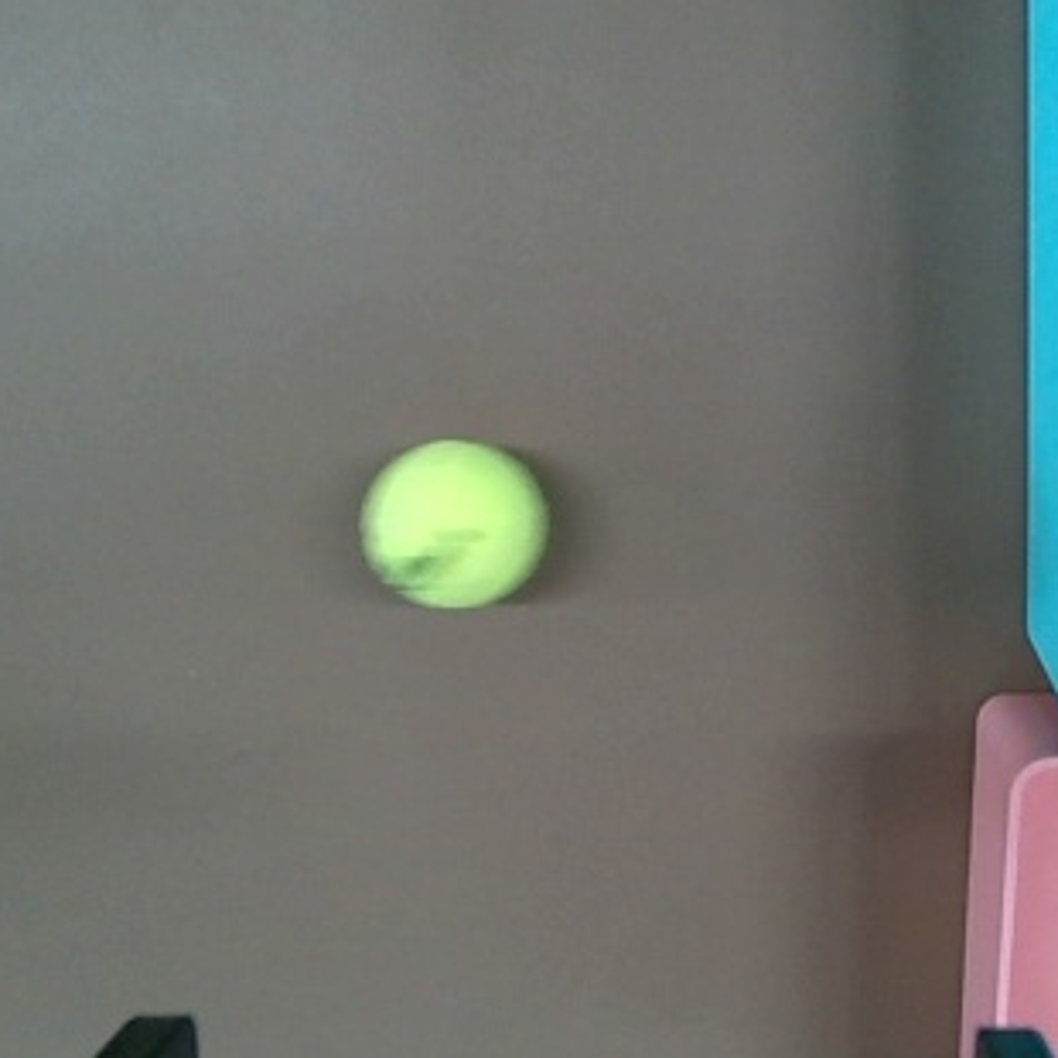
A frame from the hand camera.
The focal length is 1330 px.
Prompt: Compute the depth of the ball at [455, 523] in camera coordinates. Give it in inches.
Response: 19.6 inches

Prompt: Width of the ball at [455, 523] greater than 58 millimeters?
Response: yes

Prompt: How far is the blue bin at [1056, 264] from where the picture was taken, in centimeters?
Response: 46.8 centimeters

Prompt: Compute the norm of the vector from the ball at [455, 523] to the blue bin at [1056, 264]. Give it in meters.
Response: 0.238 meters

